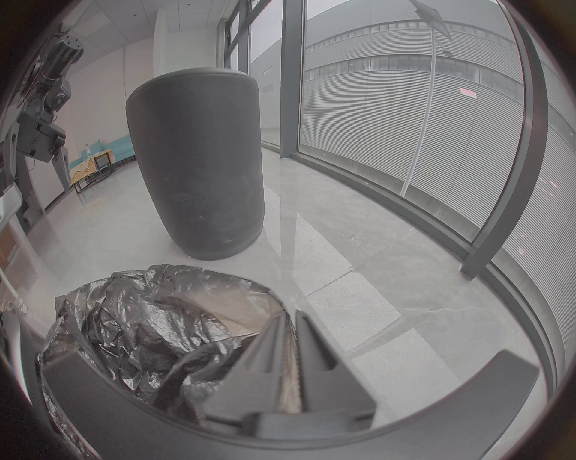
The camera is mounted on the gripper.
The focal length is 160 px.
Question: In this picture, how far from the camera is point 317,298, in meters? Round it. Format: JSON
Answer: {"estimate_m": 0.35}

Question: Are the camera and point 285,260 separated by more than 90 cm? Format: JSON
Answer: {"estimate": false}

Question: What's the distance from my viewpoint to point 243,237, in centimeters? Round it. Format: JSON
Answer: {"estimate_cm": 42}

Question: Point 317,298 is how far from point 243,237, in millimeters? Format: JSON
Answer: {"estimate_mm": 251}

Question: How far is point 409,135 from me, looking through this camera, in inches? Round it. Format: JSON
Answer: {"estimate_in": 21}

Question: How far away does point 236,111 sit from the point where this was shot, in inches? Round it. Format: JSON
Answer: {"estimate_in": 10}

